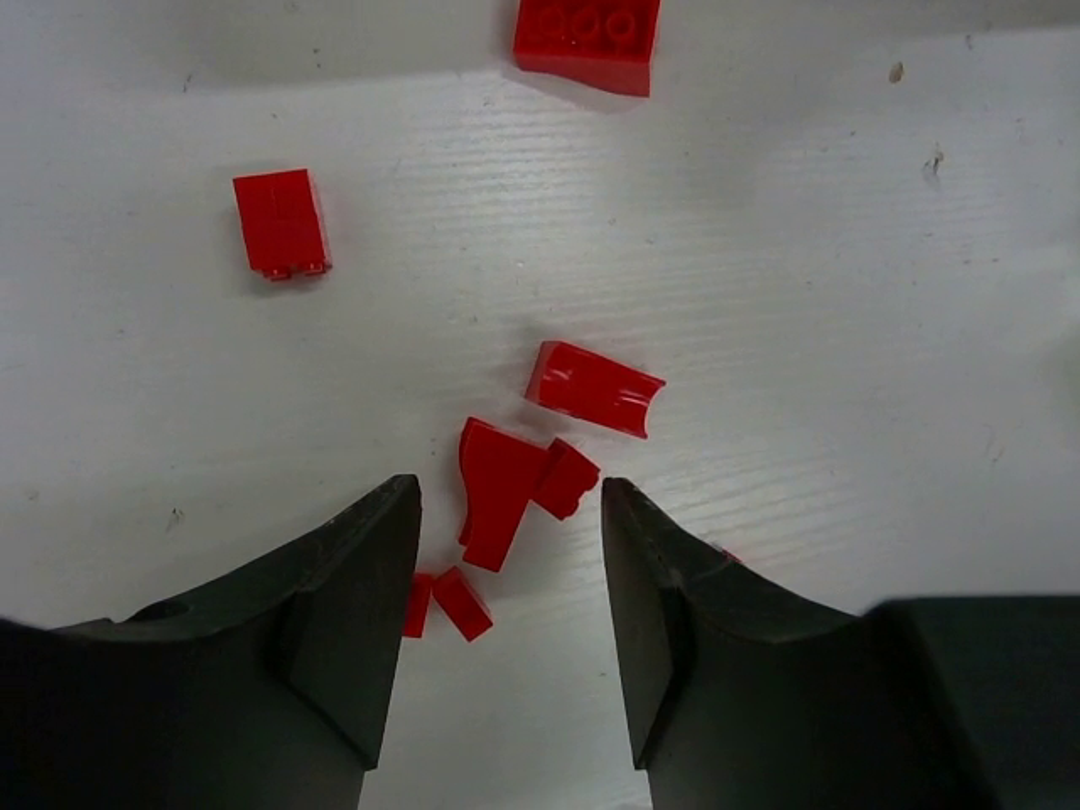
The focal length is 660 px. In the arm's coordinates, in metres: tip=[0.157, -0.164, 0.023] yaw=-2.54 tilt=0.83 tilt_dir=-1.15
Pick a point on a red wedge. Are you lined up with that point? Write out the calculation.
Red wedge: at (496, 490)
Where the gripper would land, going straight down: (512, 480)
Gap right in the picture ≈ -0.004 m
Gap up in the picture ≈ -0.002 m
Picture right, in the arm's axes = (cos(yaw), sin(yaw)) = (cos(-2.54), sin(-2.54)) = (-0.824, -0.566)
Picture up, in the arm's axes = (-sin(yaw), cos(yaw)) = (0.566, -0.824)
Move = gap right × picture right + gap up × picture up = -0.004 × (-0.824, -0.566) + (-0.002) × (0.566, -0.824) = (0.002, 0.004) m
Target = tip + move = (0.157, -0.164) + (0.002, 0.004) = (0.159, -0.160) m
Distance to move = √(0.002² + 0.004²) = 0.004 m
Lined up (within 0.02 m)? 0.004 < 0.02, so yes
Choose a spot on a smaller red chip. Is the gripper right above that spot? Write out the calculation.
Smaller red chip: at (567, 476)
Where the gripper would land, going straight down: (512, 480)
Gap right in the picture ≈ 0.014 m
Gap up in the picture ≈ 0.000 m
Picture right, in the arm's axes = (cos(yaw), sin(yaw)) = (cos(-2.54), sin(-2.54)) = (-0.824, -0.566)
Picture up, in the arm's axes = (-sin(yaw), cos(yaw)) = (0.566, -0.824)
Move = gap right × picture right + gap up × picture up = 0.014 × (-0.824, -0.566) + 0.000 × (0.566, -0.824) = (-0.012, -0.008) m
Target = tip + move = (0.157, -0.164) + (-0.012, -0.008) = (0.145, -0.172) m
Distance to move = √((-0.012)² + (-0.008)²) = 0.014 m
Lined up (within 0.02 m)? 0.014 < 0.02, so yes
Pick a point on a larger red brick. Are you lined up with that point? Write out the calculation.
Larger red brick: at (586, 36)
Where the gripper would land, going straight down: (512, 480)
Gap right in the picture ≈ 0.017 m
Gap up in the picture ≈ 0.101 m
Picture right, in the arm's axes = (cos(yaw), sin(yaw)) = (cos(-2.54), sin(-2.54)) = (-0.824, -0.566)
Picture up, in the arm's axes = (-sin(yaw), cos(yaw)) = (0.566, -0.824)
Move = gap right × picture right + gap up × picture up = 0.017 × (-0.824, -0.566) + 0.101 × (0.566, -0.824) = (0.043, -0.093) m
Target = tip + move = (0.157, -0.164) + (0.043, -0.093) = (0.200, -0.257) m
Distance to move = √(0.043² + (-0.093)²) = 0.102 m
Lined up (within 0.02 m)? 0.102 ≥ 0.02, so no
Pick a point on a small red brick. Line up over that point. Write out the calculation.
Small red brick: at (280, 223)
Where the gripper would land, going straight down: (512, 480)
Gap right in the picture ≈ -0.049 m
Gap up in the picture ≈ 0.058 m
Picture right, in the arm's axes = (cos(yaw), sin(yaw)) = (cos(-2.54), sin(-2.54)) = (-0.824, -0.566)
Picture up, in the arm's axes = (-sin(yaw), cos(yaw)) = (0.566, -0.824)
Move = gap right × picture right + gap up × picture up = -0.049 × (-0.824, -0.566) + 0.058 × (0.566, -0.824) = (0.073, -0.020) m
Target = tip + move = (0.157, -0.164) + (0.073, -0.020) = (0.230, -0.184) m
Distance to move = √(0.073² + (-0.020)²) = 0.076 m
Lined up before the move (within 0.02 m)? 0.076 ≥ 0.02, so no
